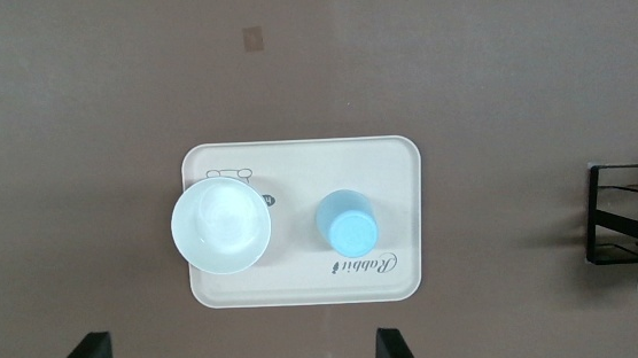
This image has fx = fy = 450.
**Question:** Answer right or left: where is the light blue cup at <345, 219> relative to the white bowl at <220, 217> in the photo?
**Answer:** right

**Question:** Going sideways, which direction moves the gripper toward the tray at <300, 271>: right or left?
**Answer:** right

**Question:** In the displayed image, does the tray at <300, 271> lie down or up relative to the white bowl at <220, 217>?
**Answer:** down

